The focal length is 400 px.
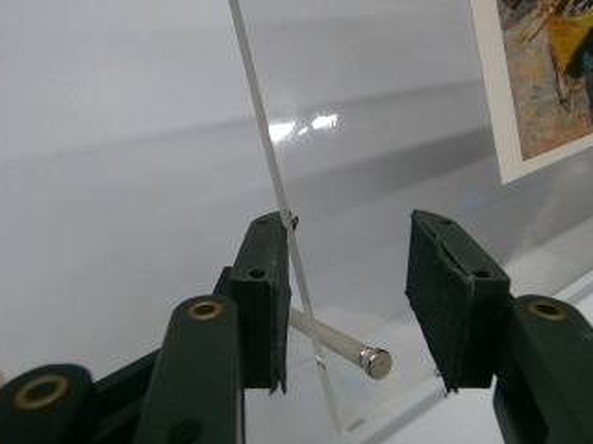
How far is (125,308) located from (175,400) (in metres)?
0.11

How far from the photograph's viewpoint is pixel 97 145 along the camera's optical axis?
19.3 centimetres

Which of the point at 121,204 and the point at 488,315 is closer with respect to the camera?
the point at 488,315

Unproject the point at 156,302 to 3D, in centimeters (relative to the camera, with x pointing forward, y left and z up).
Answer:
(15.4, 5.3, -3.1)

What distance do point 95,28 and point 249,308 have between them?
0.24 m

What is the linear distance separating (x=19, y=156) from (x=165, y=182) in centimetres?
6.3

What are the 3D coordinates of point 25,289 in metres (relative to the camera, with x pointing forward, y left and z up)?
(0.146, 0.097, -0.024)

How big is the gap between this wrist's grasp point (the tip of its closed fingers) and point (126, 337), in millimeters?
86

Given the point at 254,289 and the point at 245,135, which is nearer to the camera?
the point at 254,289

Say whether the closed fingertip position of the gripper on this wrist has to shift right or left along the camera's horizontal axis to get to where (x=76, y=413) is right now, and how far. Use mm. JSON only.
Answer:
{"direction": "left", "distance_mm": 42}

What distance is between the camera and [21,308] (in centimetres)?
14.2

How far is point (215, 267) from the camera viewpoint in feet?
0.55

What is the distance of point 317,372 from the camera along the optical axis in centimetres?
14.6

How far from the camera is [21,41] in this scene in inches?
8.80

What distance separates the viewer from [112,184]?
18.2 centimetres

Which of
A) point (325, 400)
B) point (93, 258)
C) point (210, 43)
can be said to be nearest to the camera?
point (325, 400)

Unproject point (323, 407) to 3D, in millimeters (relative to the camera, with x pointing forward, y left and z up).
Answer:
(136, -9, -63)

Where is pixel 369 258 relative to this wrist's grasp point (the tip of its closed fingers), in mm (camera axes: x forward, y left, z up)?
(74, -21, -9)

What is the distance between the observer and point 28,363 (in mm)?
133

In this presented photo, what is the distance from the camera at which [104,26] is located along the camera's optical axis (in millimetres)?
248

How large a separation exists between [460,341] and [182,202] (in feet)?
0.46

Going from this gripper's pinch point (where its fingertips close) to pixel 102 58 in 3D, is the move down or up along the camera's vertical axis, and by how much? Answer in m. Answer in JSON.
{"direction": "up", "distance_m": 0.101}

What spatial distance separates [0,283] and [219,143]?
0.368 feet

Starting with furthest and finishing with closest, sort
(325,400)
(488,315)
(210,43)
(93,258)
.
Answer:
(210,43) > (93,258) > (325,400) > (488,315)

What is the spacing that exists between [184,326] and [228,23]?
10.57 inches

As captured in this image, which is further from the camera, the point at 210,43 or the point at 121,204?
the point at 210,43

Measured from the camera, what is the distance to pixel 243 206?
19.0 centimetres
